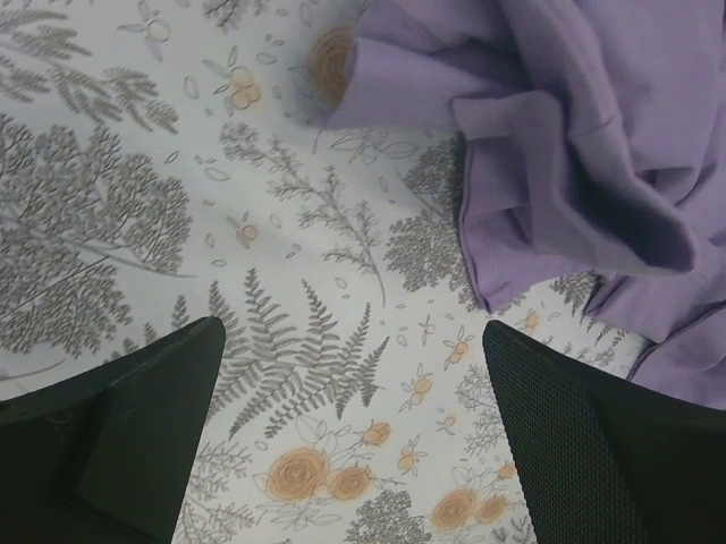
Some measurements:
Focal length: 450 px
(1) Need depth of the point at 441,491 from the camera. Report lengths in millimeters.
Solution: 337 mm
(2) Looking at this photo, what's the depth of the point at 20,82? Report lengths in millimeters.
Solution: 171 mm
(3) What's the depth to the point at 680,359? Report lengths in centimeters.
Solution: 37.0 cm
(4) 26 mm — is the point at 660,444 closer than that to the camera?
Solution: no
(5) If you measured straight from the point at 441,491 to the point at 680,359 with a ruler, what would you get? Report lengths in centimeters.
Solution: 23.0 cm
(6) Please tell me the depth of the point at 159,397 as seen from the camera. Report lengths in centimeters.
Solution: 10.4 cm
